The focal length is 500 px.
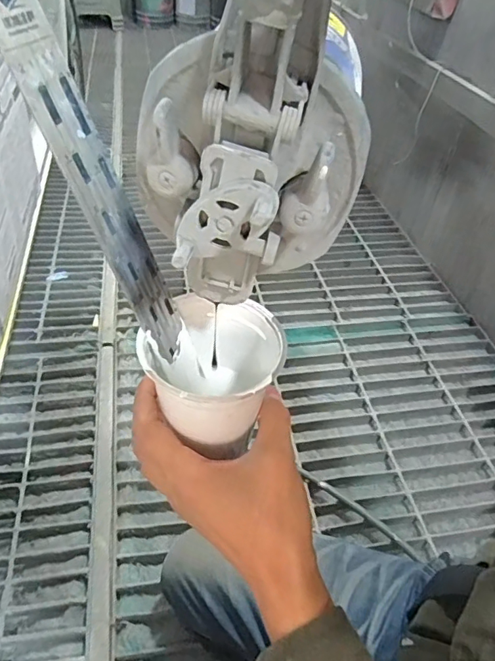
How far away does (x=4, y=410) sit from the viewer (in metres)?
0.98

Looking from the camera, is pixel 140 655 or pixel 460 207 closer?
pixel 140 655

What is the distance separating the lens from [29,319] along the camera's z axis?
3.697 ft

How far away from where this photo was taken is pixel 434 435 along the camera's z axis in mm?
1017

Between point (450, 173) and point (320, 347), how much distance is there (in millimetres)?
589

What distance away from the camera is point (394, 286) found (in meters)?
1.35

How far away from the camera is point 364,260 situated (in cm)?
142.7

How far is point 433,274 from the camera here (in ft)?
4.56

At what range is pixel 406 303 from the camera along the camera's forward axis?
1.30 meters

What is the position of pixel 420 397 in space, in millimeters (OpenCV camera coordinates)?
(376, 144, 1086)

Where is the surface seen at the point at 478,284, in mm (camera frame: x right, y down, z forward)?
(569, -116, 1235)

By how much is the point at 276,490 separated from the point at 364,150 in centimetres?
18.5

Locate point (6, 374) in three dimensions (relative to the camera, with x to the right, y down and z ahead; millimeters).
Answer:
(-504, 92, 1028)

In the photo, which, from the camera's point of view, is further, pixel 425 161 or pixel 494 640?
pixel 425 161

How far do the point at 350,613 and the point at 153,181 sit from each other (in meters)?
0.48

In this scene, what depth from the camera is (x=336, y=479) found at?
940 mm

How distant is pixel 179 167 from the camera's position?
218 millimetres

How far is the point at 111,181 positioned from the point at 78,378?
0.86 metres

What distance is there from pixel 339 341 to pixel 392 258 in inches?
16.16

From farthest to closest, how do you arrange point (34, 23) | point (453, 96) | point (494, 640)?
point (453, 96), point (494, 640), point (34, 23)

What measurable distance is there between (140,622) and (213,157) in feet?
2.45

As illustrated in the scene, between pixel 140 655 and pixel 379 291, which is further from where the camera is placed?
pixel 379 291

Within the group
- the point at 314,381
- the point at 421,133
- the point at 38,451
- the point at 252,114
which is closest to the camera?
the point at 252,114
